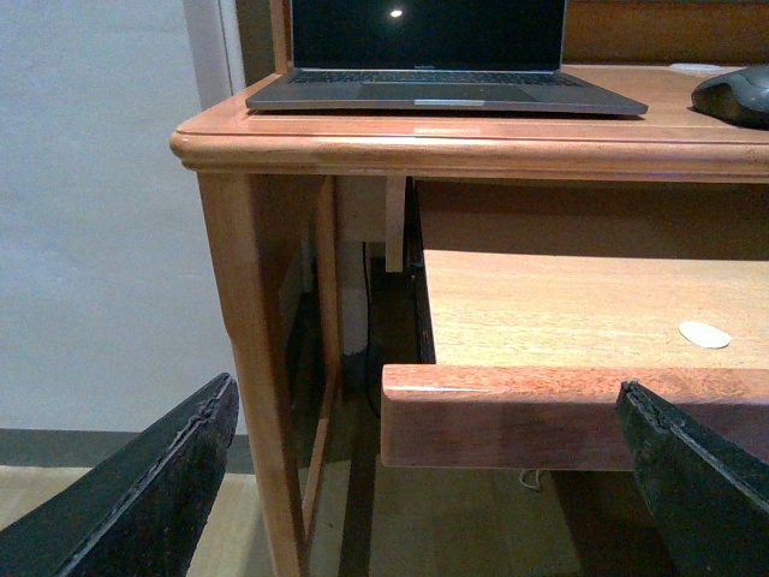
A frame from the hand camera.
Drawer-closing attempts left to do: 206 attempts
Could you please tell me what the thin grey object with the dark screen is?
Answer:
A laptop
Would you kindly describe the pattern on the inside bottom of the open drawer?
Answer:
It has a light brown wood-grain pattern.
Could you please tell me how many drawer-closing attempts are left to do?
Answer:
206 attempts
fingertips—the desk leg at column 260, row 360 distance?
Answer:
13.1 inches.
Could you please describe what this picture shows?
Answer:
A wooden desk stands by a pale wall with a laptop and a dark mouse on top, and its open drawer holds a flat white oval item, with dark gripper fingers at the lower edges of the view.
